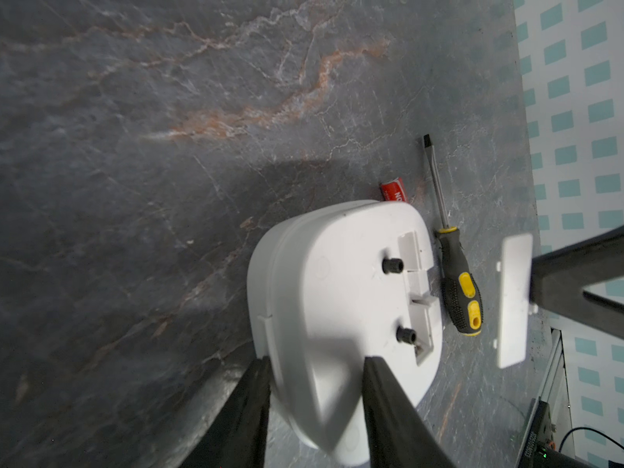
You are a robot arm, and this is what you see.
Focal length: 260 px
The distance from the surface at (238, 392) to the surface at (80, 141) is 0.085 metres.
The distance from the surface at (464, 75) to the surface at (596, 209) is 0.415 metres.
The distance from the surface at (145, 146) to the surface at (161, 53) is 0.033 metres.
